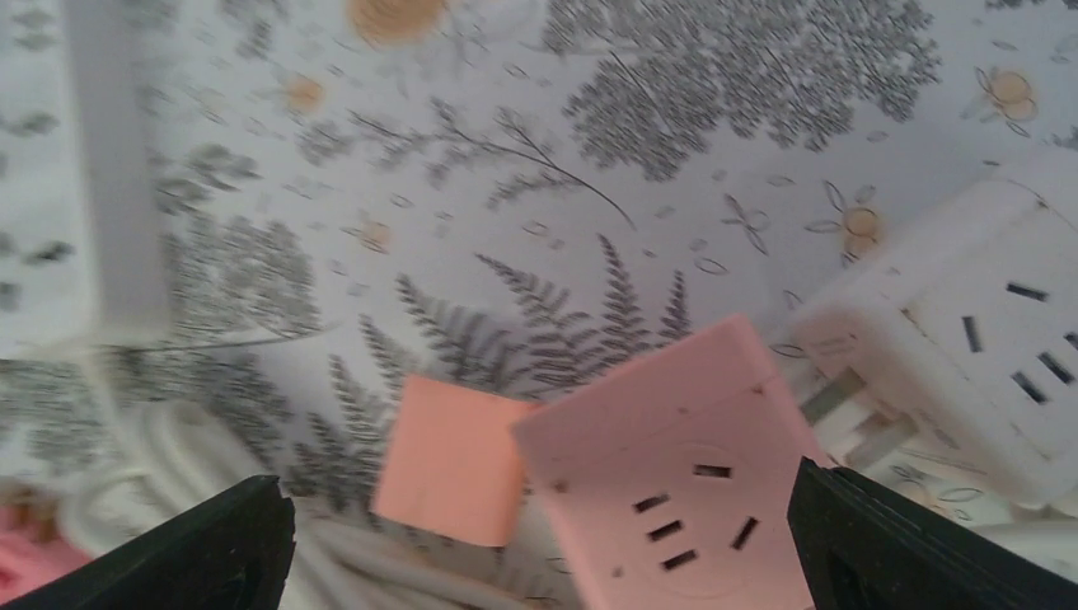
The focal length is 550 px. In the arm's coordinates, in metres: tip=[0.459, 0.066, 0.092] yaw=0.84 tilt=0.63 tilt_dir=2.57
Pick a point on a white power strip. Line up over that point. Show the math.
White power strip: pixel (84, 289)
Going straight down, the gripper lands at: (566, 485)
Offset right in the image ≈ -0.163 m
Offset up in the image ≈ 0.056 m
Image right, in the arm's axes = (cos(yaw), sin(yaw)) = (cos(0.84), sin(0.84)) = (0.667, 0.745)
Image up, in the arm's axes = (-sin(yaw), cos(yaw)) = (-0.745, 0.667)
Move = offset right * image right + offset up * image up = -0.163 * (0.667, 0.745) + 0.056 * (-0.745, 0.667) = (-0.150, -0.084) m
Target = tip + move = (0.459, 0.066) + (-0.150, -0.084) = (0.309, -0.018) m
Distance to move = sqrt((-0.150)^2 + (-0.084)^2) = 0.172 m
Lined up to begin with (within 0.02 m)? 0.172 >= 0.02, so no
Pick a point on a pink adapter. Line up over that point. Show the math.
Pink adapter: pixel (664, 454)
Going straight down, the gripper lands at: (566, 485)
Offset right in the image ≈ 0.021 m
Offset up in the image ≈ 0.007 m
Image right, in the arm's axes = (cos(yaw), sin(yaw)) = (cos(0.84), sin(0.84)) = (0.667, 0.745)
Image up, in the arm's axes = (-sin(yaw), cos(yaw)) = (-0.745, 0.667)
Move = offset right * image right + offset up * image up = 0.021 * (0.667, 0.745) + 0.007 * (-0.745, 0.667) = (0.009, 0.020) m
Target = tip + move = (0.459, 0.066) + (0.009, 0.020) = (0.468, 0.086) m
Distance to move = sqrt(0.009^2 + 0.020^2) = 0.022 m
Lined up to begin with (within 0.02 m)? 0.022 >= 0.02, so no
